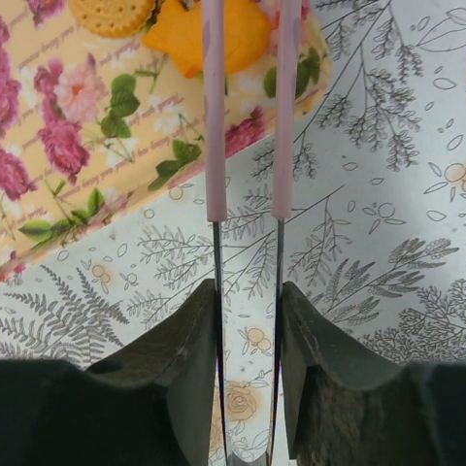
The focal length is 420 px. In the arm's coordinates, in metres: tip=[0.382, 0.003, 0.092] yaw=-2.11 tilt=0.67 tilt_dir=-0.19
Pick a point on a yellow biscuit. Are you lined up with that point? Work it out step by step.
Yellow biscuit: pixel (112, 24)
Spot straight below the gripper: (291, 232)
Gap right in the image ≈ -0.091 m
Gap up in the image ≈ 0.107 m
Image right, in the arm's axes = (cos(yaw), sin(yaw)) = (cos(-2.11), sin(-2.11)) = (-0.513, -0.858)
Image up, in the arm's axes = (-sin(yaw), cos(yaw)) = (0.858, -0.513)
Move = gap right × image right + gap up × image up = -0.091 × (-0.513, -0.858) + 0.107 × (0.858, -0.513) = (0.138, 0.023) m
New position = tip + move = (0.382, 0.003) + (0.138, 0.023) = (0.520, 0.026) m
Distance to move = √(0.138² + 0.023²) = 0.140 m
Lined up (within 0.02 m)? 0.140 ≥ 0.02, so no
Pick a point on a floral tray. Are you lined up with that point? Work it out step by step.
Floral tray: pixel (22, 121)
Spot straight below the gripper: (291, 232)
Gap right in the image ≈ -0.161 m
Gap up in the image ≈ 0.061 m
Image right, in the arm's axes = (cos(yaw), sin(yaw)) = (cos(-2.11), sin(-2.11)) = (-0.513, -0.858)
Image up, in the arm's axes = (-sin(yaw), cos(yaw)) = (0.858, -0.513)
Move = gap right × image right + gap up × image up = -0.161 × (-0.513, -0.858) + 0.061 × (0.858, -0.513) = (0.135, 0.107) m
New position = tip + move = (0.382, 0.003) + (0.135, 0.107) = (0.517, 0.110) m
Distance to move = √(0.135² + 0.107²) = 0.172 m
Lined up (within 0.02 m)? 0.172 ≥ 0.02, so no
